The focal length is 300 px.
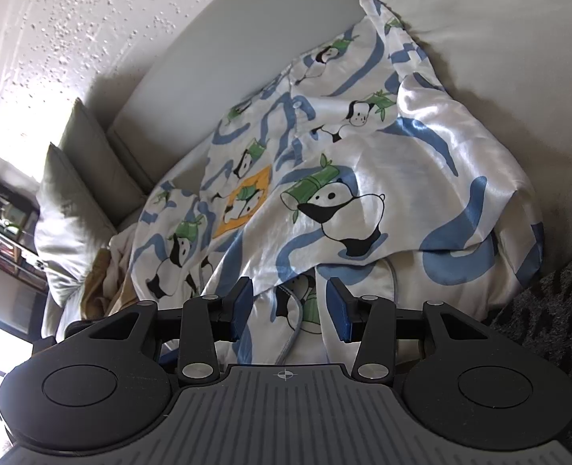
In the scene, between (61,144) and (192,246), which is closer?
(192,246)

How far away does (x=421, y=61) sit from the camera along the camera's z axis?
25.1 centimetres

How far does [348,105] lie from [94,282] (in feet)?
1.81

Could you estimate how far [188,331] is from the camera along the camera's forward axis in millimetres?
74

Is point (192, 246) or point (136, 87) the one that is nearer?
point (192, 246)

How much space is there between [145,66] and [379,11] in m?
0.69

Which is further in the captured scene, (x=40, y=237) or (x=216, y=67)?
(x=40, y=237)

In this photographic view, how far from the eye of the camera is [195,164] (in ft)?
2.17

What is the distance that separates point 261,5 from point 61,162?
32.89 inches

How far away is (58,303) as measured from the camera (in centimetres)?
117.6

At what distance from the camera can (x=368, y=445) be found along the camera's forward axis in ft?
0.13

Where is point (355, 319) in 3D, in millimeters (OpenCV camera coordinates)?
(22, 28, 92)

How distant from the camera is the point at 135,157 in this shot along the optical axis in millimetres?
868

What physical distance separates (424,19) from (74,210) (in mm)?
1062

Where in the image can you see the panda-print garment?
(342,189)

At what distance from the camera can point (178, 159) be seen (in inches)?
32.27

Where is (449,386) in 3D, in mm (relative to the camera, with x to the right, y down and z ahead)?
(35, 34, 51)

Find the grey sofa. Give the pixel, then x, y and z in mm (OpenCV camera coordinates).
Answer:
(211, 58), at (-175, -400, 589)

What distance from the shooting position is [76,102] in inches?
30.09
